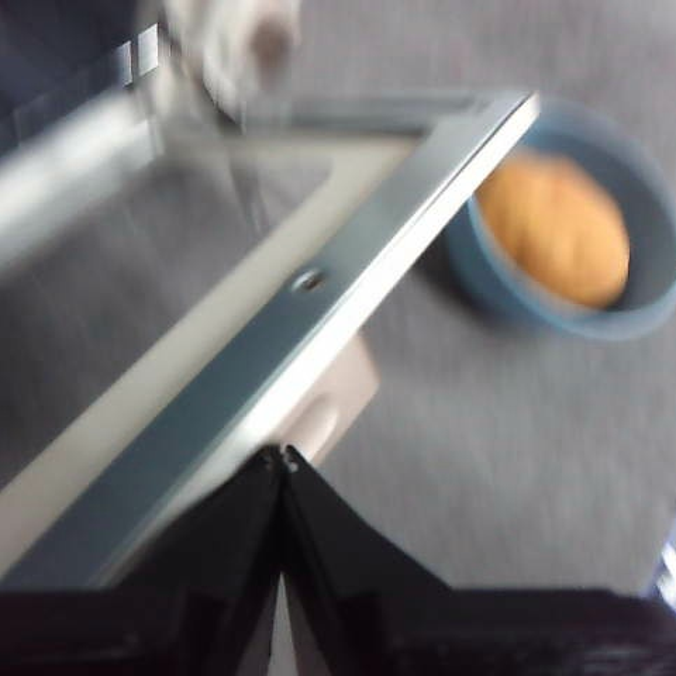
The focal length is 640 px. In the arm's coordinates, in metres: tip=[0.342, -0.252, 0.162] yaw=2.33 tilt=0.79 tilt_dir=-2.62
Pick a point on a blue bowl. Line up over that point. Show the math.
Blue bowl: pixel (565, 130)
Spot straight below the gripper: (198, 556)
Gap right in the image: about 0.185 m
Gap up in the image: about 0.218 m
Image right, in the arm's axes = (cos(yaw), sin(yaw)) = (cos(2.33), sin(2.33)) = (-0.688, 0.725)
Image up, in the arm's axes = (-sin(yaw), cos(yaw)) = (-0.725, -0.688)
Move = gap right * image right + gap up * image up = 0.185 * (-0.688, 0.725) + 0.218 * (-0.725, -0.688) = (-0.285, -0.016) m
Goal = tip + move = (0.342, -0.252) + (-0.285, -0.016) = (0.057, -0.268) m
Length of the move = sqrt((-0.285)^2 + (-0.016)^2) = 0.285 m
Lined up to begin with (within 0.02 m)? 0.285 >= 0.02, so no
